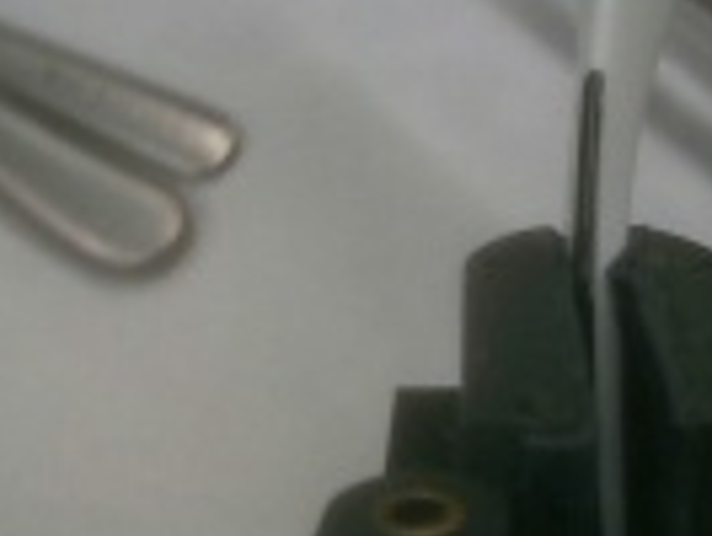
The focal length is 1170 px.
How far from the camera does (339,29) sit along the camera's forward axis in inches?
8.35

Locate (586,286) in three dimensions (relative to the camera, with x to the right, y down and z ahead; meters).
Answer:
(0.019, 0.002, 0.092)

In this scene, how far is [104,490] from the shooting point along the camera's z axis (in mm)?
180

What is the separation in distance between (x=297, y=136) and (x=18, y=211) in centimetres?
4.9

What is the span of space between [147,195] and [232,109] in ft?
0.071

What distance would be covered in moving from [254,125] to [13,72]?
0.046 m

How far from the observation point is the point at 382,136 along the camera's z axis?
200mm

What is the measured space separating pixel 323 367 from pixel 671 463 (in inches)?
4.42

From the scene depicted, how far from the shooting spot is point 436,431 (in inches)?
3.34

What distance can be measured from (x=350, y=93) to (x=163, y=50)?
37 millimetres

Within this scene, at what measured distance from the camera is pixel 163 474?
0.180 metres

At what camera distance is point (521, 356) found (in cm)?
8.2

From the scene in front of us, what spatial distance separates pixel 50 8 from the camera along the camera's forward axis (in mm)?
225

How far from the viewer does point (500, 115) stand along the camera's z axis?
19.9 centimetres

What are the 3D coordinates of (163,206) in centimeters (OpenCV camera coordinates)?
(-3.2, -1.0, 20.0)

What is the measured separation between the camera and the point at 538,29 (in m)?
0.205

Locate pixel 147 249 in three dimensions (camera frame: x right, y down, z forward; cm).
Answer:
(-3.4, -0.3, 19.7)
